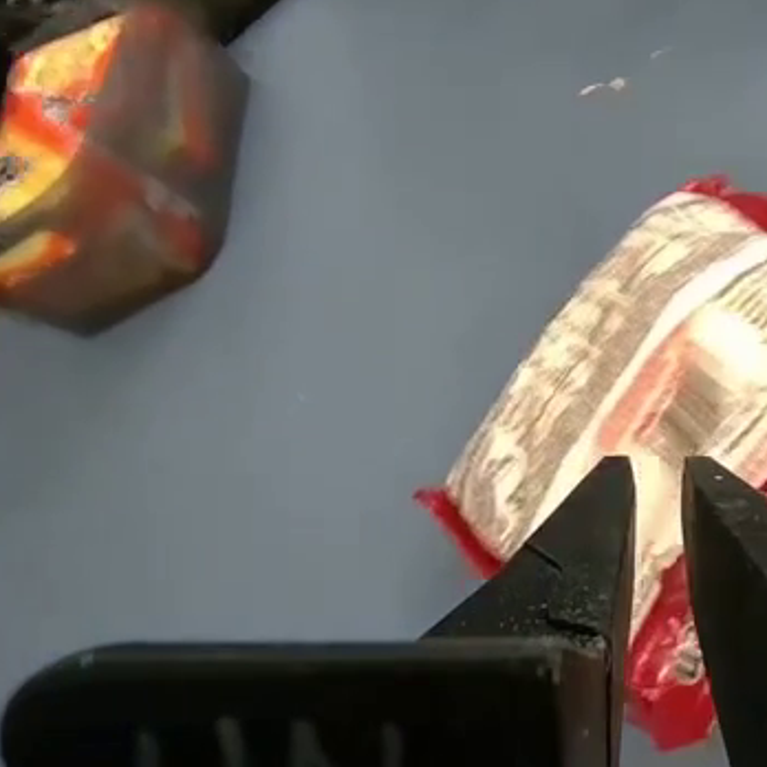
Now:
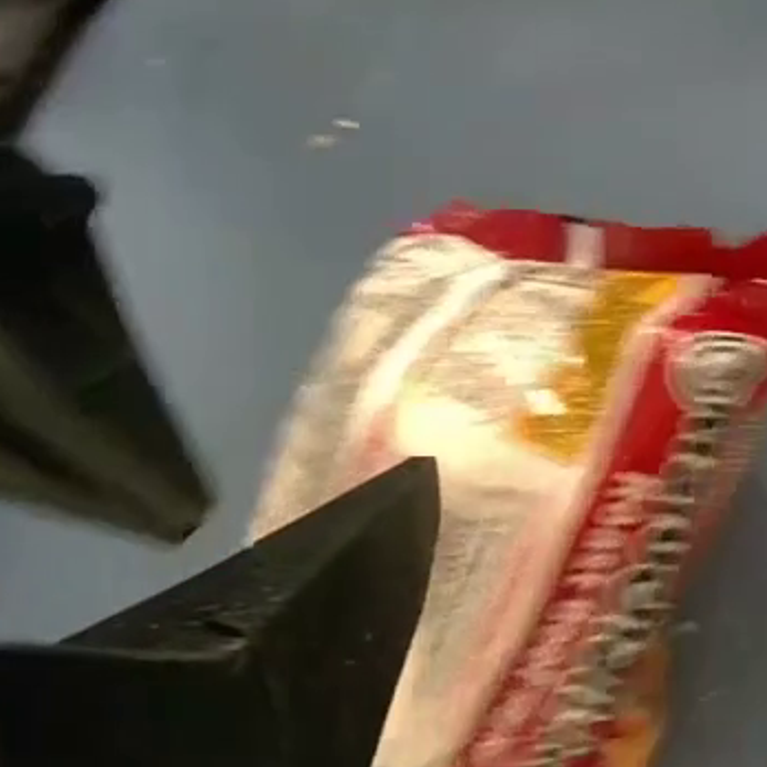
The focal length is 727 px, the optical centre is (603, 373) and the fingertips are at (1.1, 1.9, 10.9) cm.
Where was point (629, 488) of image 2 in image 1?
out of view
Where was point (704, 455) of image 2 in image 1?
out of view
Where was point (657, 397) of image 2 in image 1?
out of view
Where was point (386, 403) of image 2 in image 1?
[693, 309]
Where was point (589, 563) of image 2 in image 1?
out of view
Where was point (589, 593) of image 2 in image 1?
out of view
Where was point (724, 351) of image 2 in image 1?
out of view
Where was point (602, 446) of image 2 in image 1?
out of view
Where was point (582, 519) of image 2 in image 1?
out of view
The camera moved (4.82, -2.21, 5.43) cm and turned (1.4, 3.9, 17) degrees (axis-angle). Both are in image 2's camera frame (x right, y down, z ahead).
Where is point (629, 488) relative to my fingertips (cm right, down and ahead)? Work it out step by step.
Match in image 1: out of view, so can't triangulate
Depth ≈ 11.5 cm
Right of the camera = (x - centre x) × depth / focal length = (629 - 603) × 11.5 / 727 = 0.4 cm
Down from the camera = (y - centre y) × depth / focal length = (488 - 373) × 11.5 / 727 = 1.8 cm
Offset = (right, down, depth) - fingertips = (0.4, 1.8, 11.5) - (1.1, 1.9, 10.9) = (-0.7, -0.1, 0.6) cm
Would the fingertips close on that exact spot? maybe
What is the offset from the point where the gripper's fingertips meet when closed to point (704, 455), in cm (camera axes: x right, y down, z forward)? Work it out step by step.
Match in image 1: out of view, so can't triangulate
Depth ≈ 11.6 cm
Right of the camera = (x - centre x) × depth / focal length = (704 - 603) × 11.6 / 727 = 1.6 cm
Down from the camera = (y - centre y) × depth / focal length = (455 - 373) × 11.6 / 727 = 1.3 cm
Offset = (right, down, depth) - fingertips = (1.6, 1.3, 11.6) - (1.1, 1.9, 10.9) = (0.5, -0.6, 0.7) cm
Would the fingertips close on that exact spot? maybe
